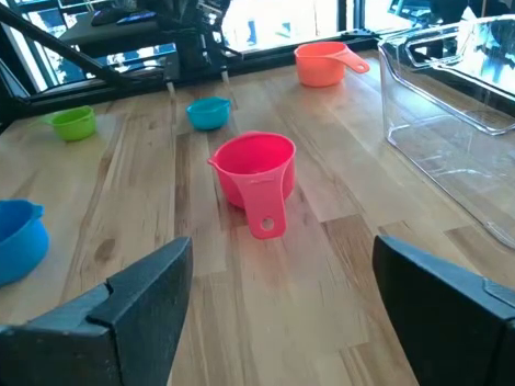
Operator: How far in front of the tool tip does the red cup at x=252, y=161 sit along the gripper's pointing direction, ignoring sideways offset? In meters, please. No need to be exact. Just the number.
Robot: 0.27
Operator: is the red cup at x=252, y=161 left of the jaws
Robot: Yep.
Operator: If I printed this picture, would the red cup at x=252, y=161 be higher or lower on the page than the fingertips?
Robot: Higher.
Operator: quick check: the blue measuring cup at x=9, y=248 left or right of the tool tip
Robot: left
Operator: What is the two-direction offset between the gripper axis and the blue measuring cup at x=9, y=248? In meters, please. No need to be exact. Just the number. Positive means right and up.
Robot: [-0.21, -0.09]
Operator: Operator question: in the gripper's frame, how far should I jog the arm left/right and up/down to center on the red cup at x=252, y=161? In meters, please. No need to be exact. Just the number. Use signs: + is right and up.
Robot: [-0.01, -0.05]
